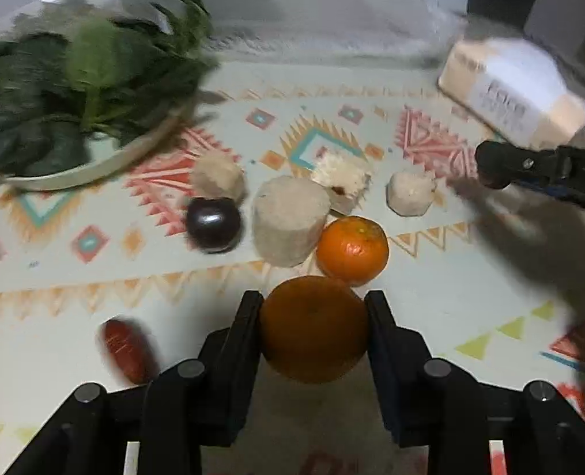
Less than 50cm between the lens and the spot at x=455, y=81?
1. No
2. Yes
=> 2
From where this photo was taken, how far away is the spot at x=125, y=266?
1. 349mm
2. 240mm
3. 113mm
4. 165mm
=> 4
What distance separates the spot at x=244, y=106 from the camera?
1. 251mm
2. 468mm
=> 1
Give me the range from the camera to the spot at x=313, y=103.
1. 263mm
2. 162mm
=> 1
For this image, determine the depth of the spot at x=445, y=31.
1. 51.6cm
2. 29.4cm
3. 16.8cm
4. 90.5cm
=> 2
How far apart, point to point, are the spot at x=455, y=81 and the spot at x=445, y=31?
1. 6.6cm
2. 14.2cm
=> 1
